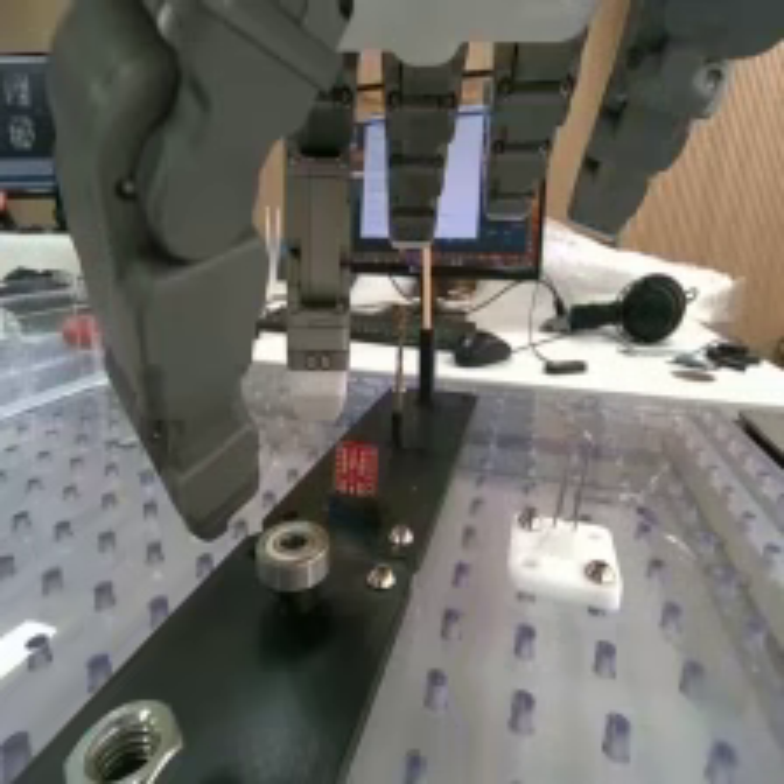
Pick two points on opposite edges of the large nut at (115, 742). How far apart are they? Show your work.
Physical size ≈ 1.9 cm
Opposite edges: (78, 742), (183, 742)
Size in pixels = 183 - 78 = 105 px
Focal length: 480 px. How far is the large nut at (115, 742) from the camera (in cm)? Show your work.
Depth = focal length × physical size / size in pixels = 480 × 1.9 / 105 = 8.7 cm
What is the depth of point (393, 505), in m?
0.210
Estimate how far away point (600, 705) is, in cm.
13.1
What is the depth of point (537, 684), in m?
0.137
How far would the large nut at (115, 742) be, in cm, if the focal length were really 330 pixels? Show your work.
Depth = focal length × physical size / size in pixels = 330 × 1.9 / 105 = 6.0 cm
